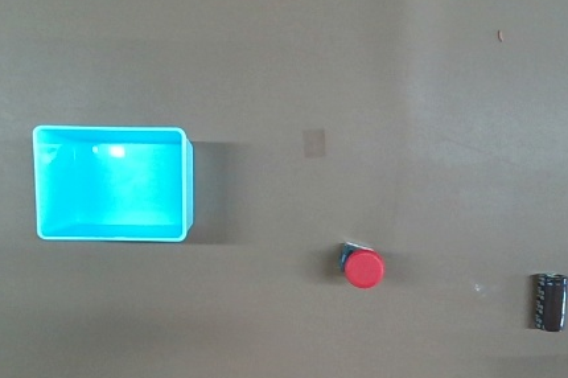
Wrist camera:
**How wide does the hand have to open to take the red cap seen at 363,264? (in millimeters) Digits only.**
39

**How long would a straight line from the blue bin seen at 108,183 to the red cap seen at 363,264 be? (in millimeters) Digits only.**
290

